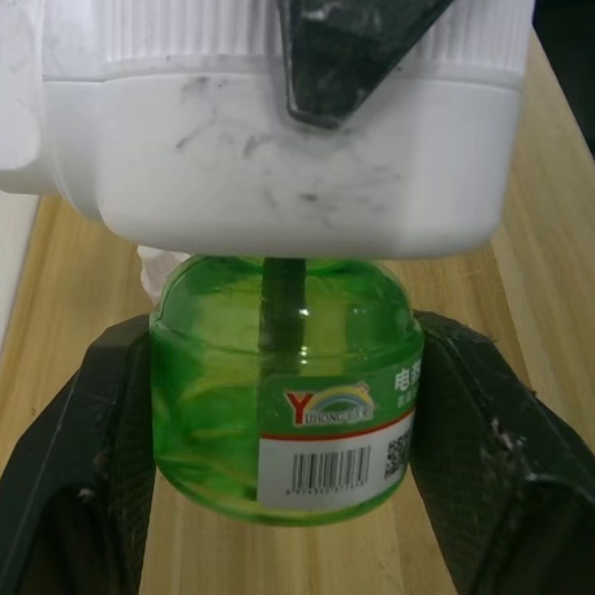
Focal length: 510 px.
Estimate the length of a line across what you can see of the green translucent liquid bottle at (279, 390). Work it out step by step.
Physical size ≈ 4.0 cm
Edges: (152, 388), (415, 394)
Size in the image = √((415 - 152)² + (394 - 388)²) = 263 px
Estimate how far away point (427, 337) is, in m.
0.079
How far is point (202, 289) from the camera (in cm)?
7.7
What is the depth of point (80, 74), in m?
0.058
